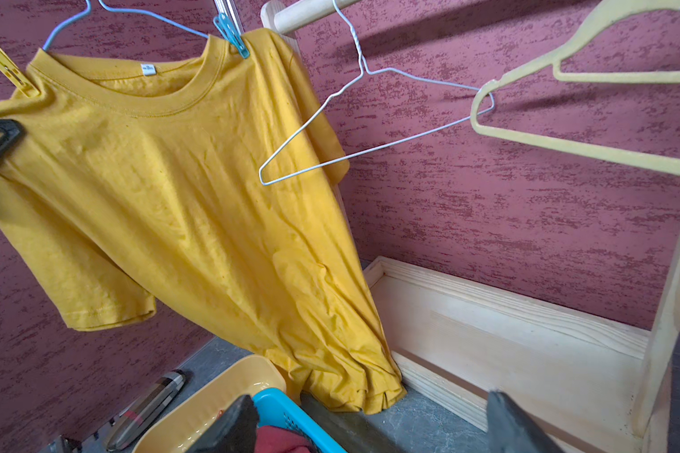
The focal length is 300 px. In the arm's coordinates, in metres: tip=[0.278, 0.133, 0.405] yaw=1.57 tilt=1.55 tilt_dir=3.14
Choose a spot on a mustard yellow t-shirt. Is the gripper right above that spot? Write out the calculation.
Mustard yellow t-shirt: pixel (133, 207)
Going straight down, the gripper lands: below the picture
Gap right in the picture ~ -0.309 m
Gap up in the picture ~ 0.301 m
Picture right, in the arm's axes = (cos(yaw), sin(yaw)) = (cos(1.57), sin(1.57)) = (0.001, 1.000)
Picture up, in the arm's axes = (-sin(yaw), cos(yaw)) = (-1.000, 0.001)
Move = gap right * picture right + gap up * picture up = -0.309 * (0.001, 1.000) + 0.301 * (-1.000, 0.001) = (-0.301, -0.309) m
Target = tip + move = (0.278, 0.133) + (-0.301, -0.309) = (-0.023, -0.176) m
Length of the move = sqrt((-0.301)**2 + (-0.309)**2) = 0.431 m
Lined up (within 0.02 m)? 0.431 >= 0.02, so no
